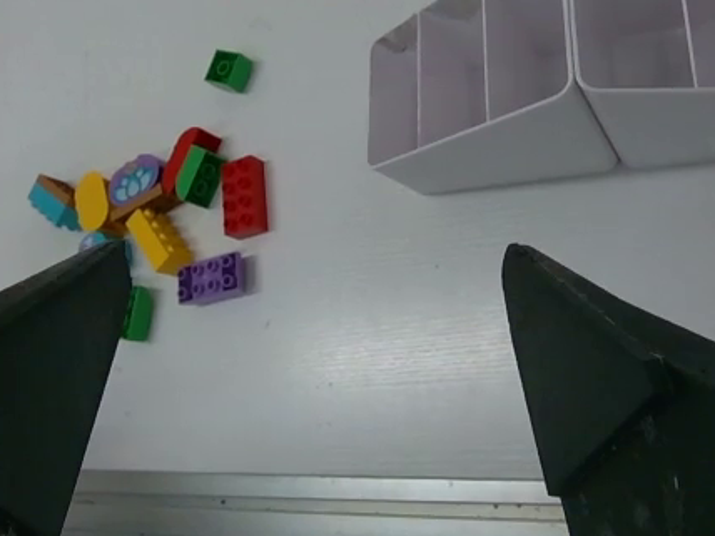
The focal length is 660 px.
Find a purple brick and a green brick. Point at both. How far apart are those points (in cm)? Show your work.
Purple brick: at (214, 279), depth ≈ 52.5 cm
Green brick: at (199, 176), depth ≈ 56.0 cm
Gap in the image plane ≈ 8.5 cm
Depth gap = 56.0 - 52.5 = 3.5 cm
Distance = √(gap in the image plane² + depth gap²) = √(8.5² + 3.5²) = 9.2 cm
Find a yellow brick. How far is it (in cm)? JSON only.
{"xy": [154, 234], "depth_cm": 56.1}
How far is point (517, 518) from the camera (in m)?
0.39
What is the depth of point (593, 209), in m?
0.41
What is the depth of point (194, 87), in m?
0.63
